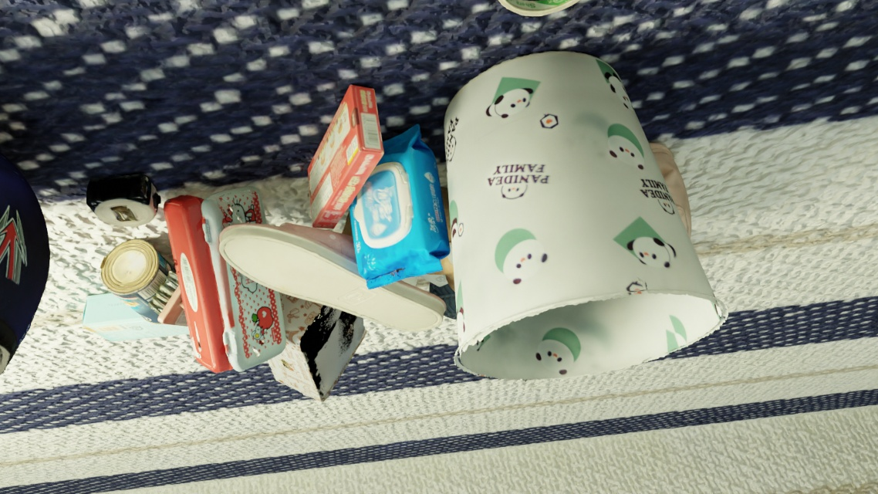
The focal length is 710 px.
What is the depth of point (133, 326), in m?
0.99
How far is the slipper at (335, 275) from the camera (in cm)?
77.6
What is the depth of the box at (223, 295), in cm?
80.4
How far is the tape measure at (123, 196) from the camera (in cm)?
76.9
